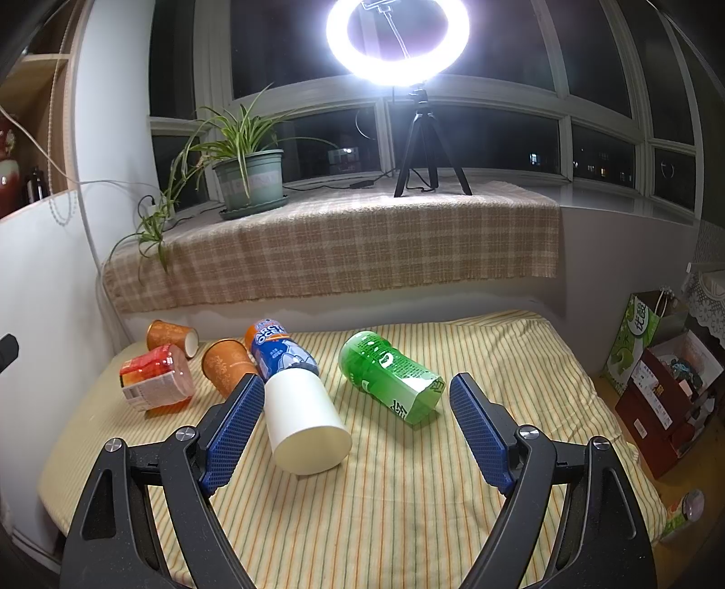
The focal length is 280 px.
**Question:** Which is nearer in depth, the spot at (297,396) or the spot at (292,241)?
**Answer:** The closer one is the spot at (297,396).

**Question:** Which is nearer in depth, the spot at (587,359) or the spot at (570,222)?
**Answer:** The closer one is the spot at (570,222).

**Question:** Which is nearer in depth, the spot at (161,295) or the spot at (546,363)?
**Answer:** The closer one is the spot at (546,363).

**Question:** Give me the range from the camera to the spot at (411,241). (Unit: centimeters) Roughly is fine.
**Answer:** The depth is 39 cm.

